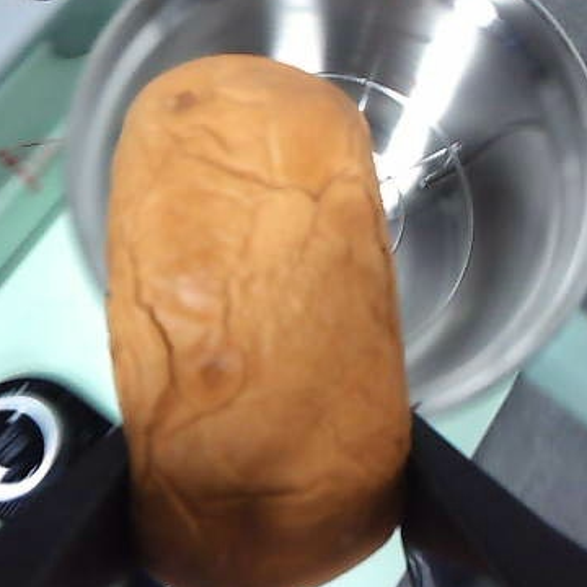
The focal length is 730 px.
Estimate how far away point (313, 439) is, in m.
0.094
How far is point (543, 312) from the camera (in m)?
0.200
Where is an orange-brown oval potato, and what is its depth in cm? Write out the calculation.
Position in the image: (255, 300)
Opposite edges: (111, 342), (397, 309)
Size in the image = sqrt((397 - 111)**2 + (342 - 309)**2) = 288 px
Real size ~ 4.1 cm
Distance from the camera = focal length * real size / size in the image = 730 * 4.1 / 288 = 10.4 cm
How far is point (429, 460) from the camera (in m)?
0.103
